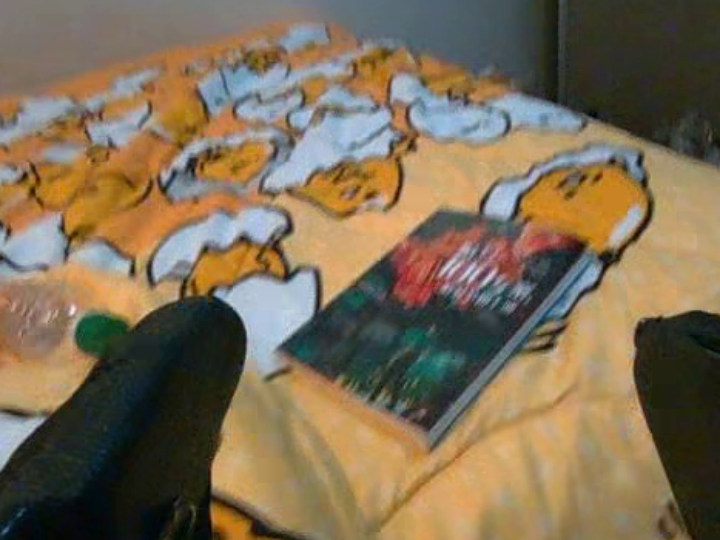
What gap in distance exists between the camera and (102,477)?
0.06 m

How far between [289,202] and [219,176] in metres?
0.14

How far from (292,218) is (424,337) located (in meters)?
0.23

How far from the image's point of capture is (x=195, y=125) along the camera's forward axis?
2.949 ft

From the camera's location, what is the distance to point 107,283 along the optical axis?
0.47 m

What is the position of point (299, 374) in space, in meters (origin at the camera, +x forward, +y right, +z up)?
(0.427, -0.040, -0.071)

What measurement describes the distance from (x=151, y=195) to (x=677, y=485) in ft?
2.29

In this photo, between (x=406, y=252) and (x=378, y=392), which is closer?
(x=378, y=392)

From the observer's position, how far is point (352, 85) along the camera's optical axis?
90.6cm

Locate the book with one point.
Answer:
[452,309]

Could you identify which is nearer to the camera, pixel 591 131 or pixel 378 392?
pixel 378 392

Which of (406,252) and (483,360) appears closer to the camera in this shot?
(483,360)

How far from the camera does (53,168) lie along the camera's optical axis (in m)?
0.86

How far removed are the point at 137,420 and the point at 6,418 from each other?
1.102 feet

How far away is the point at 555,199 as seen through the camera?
52.9cm

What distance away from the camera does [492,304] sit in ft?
1.40

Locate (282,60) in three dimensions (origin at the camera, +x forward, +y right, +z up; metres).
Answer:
(1.100, -0.132, 0.357)

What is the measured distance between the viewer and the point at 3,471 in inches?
2.46
